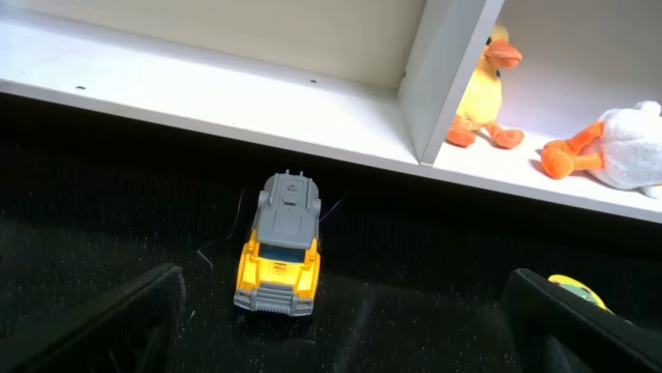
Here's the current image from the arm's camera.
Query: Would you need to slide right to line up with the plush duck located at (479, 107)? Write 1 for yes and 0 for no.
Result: 1
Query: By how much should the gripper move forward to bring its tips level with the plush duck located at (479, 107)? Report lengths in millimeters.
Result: approx. 298 mm
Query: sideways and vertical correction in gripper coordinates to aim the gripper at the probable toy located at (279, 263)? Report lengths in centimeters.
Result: 3.8 cm left and 7.8 cm down
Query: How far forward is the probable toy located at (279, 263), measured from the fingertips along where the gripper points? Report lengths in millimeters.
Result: approx. 114 mm
